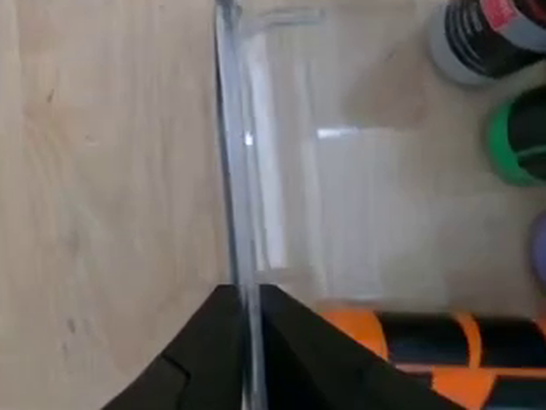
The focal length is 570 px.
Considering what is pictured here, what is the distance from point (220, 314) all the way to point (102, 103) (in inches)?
4.86

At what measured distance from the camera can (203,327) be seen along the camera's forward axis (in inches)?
3.27

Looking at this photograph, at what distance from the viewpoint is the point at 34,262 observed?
180 millimetres

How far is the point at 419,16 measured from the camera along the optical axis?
213mm

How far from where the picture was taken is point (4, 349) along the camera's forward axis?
0.578 ft

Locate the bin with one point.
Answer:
[243,225]

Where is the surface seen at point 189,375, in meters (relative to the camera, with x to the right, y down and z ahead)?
(-0.010, 0.021, 0.067)

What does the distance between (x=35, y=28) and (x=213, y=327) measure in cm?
14.8

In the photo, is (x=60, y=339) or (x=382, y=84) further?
(x=382, y=84)

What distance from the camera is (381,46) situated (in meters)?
0.210

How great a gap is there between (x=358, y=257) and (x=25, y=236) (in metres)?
0.115

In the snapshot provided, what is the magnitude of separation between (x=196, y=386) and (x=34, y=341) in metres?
0.136

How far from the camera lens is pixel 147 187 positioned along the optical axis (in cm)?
19.0

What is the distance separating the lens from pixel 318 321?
0.290 feet

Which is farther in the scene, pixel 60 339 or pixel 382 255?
pixel 382 255

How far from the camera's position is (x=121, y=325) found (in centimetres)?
18.5

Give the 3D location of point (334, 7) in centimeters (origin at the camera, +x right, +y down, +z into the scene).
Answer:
(2.1, -7.0, 20.7)

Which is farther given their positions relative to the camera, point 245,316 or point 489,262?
point 489,262
